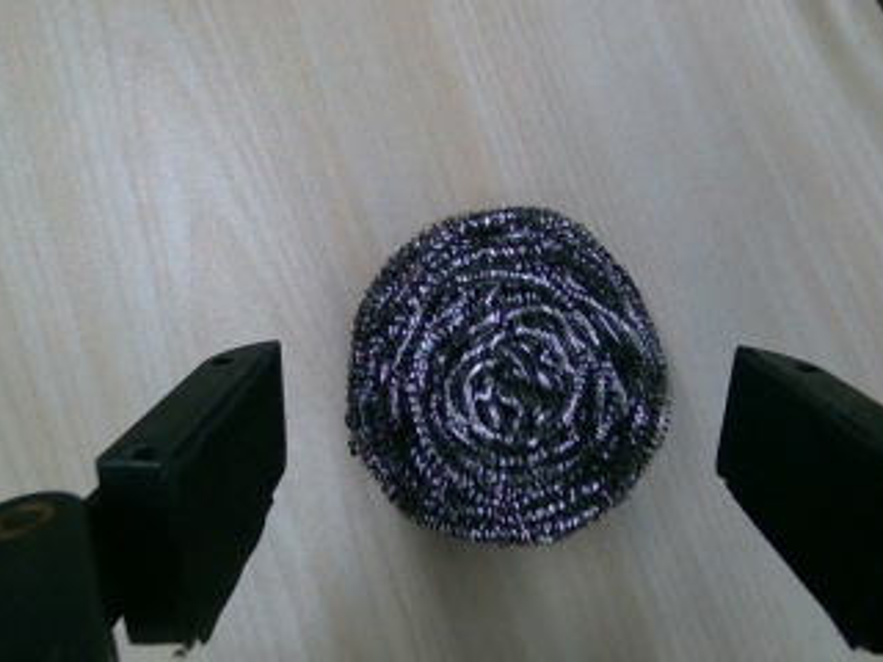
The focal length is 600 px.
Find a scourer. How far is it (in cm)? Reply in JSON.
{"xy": [509, 373], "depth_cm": 10.1}
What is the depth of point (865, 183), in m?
0.14
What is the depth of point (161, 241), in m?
0.14
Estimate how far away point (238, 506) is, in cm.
7.8
